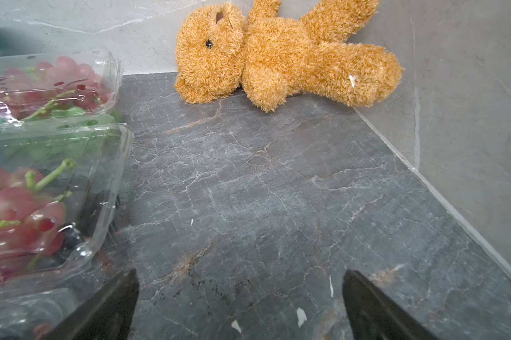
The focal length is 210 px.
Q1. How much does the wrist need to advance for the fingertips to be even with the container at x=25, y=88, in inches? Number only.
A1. 5.8

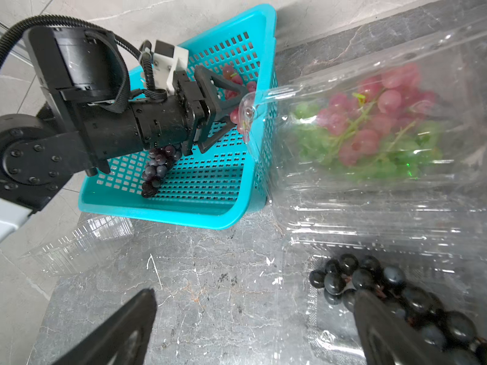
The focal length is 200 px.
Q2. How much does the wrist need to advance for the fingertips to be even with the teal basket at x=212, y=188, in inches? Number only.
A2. 9.1

